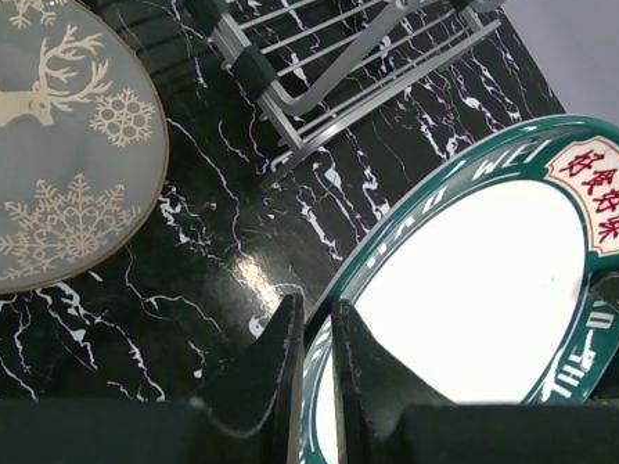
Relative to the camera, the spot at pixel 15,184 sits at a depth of 334 mm.
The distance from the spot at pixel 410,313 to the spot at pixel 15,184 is 262 mm.
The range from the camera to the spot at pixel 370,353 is 99 mm.
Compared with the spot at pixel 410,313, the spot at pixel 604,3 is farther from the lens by 469 mm.
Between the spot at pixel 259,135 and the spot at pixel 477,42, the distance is 254 mm.
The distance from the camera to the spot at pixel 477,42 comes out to 545 mm.
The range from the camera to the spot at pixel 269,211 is 445 mm.
